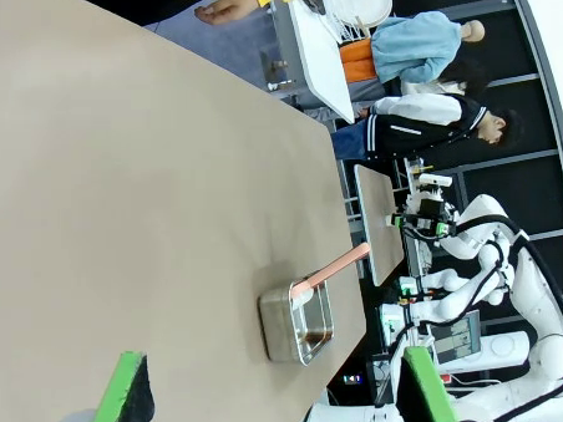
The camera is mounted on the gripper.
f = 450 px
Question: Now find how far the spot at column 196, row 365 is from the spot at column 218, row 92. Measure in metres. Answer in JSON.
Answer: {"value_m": 0.40}

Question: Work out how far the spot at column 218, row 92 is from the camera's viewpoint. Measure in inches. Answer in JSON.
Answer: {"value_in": 26}

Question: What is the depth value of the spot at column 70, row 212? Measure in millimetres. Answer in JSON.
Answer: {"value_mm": 357}

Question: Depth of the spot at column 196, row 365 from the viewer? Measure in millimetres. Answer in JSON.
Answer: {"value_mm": 478}

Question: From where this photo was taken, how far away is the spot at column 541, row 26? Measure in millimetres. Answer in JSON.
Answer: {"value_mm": 3679}

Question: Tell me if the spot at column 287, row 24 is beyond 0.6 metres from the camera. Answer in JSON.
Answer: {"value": true}

